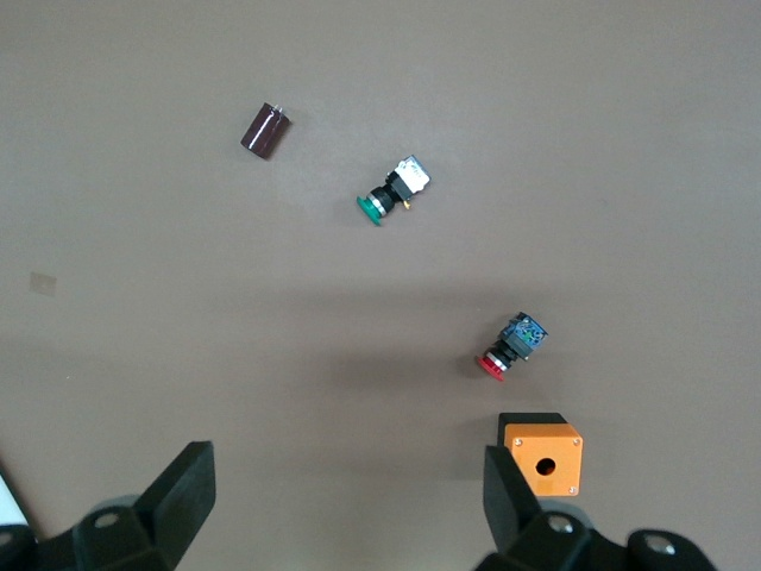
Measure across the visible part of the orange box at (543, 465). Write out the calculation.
True size ≈ 7.9 cm
Edges: (543, 424), (543, 496)
Size in pixels = 496 − 424 = 72 px
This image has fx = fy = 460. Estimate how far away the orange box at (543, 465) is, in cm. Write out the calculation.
Depth = focal length × true size / size in pixels = 460 × 7.9 / 72 = 50.5 cm
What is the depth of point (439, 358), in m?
0.55
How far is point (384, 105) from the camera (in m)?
0.50
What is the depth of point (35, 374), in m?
0.55
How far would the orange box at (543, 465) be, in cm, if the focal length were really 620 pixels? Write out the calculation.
Depth = focal length × true size / size in pixels = 620 × 7.9 / 72 = 68.0 cm
